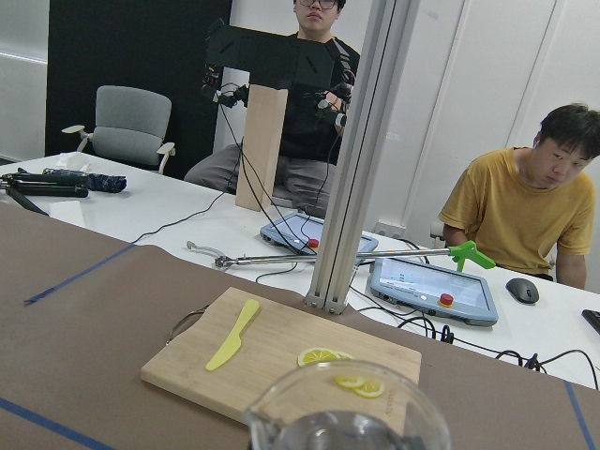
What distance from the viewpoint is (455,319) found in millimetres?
1004

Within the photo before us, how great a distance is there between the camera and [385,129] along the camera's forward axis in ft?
2.06

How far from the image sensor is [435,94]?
2380mm

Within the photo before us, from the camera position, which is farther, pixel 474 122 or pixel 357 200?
pixel 474 122

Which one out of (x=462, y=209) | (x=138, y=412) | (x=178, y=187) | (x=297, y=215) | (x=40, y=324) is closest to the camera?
(x=138, y=412)

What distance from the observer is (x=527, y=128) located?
2.31 m

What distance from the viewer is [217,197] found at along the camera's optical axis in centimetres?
144.7

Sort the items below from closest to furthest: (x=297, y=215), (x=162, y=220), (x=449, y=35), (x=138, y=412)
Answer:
(x=138, y=412) < (x=162, y=220) < (x=297, y=215) < (x=449, y=35)

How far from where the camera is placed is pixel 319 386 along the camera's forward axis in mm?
334

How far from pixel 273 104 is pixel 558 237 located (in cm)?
120.6

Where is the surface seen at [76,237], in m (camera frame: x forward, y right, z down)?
(0.839, -0.435, 0.027)

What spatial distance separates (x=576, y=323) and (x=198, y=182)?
4.155 feet

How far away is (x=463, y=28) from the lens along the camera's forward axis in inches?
88.27

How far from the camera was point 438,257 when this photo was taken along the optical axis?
4.316 feet

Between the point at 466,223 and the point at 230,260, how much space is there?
1079 millimetres

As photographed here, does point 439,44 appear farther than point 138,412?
Yes

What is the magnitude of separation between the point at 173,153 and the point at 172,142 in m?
0.07

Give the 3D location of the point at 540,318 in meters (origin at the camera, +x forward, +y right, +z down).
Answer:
(1.089, 0.602, 0.239)

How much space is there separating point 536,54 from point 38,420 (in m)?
2.52

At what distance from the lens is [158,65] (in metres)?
2.58

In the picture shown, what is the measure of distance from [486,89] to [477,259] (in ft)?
4.82

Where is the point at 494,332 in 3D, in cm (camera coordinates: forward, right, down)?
(98.6, 44.0, 24.8)

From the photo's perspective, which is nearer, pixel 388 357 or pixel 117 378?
pixel 117 378
